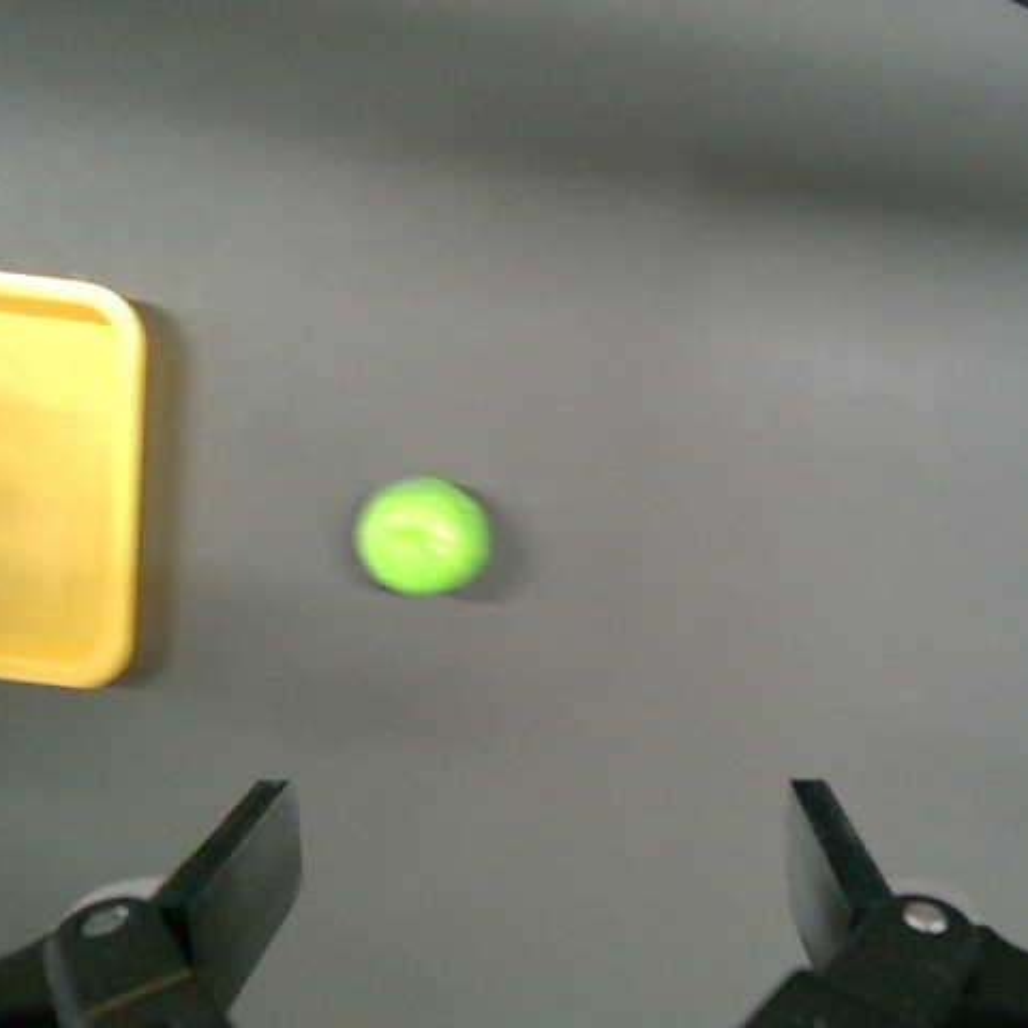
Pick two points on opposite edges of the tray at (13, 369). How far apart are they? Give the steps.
True span ≈ 26.5 cm
Edge pixels: (2, 677), (18, 277)
Apparent span = sqrt((18 - 2)^2 + (677 - 277)^2) = 400 px
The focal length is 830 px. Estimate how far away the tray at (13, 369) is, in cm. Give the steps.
Depth = focal length * true span / apparent span = 830 * 26.5 / 400 = 55.0 cm
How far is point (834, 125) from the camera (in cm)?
52.5
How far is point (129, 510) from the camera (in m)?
0.535
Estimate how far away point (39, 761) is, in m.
0.587
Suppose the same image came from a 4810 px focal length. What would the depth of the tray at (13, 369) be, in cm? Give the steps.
Depth = focal length * true span / apparent span = 4810 * 26.5 / 400 = 318.7 cm
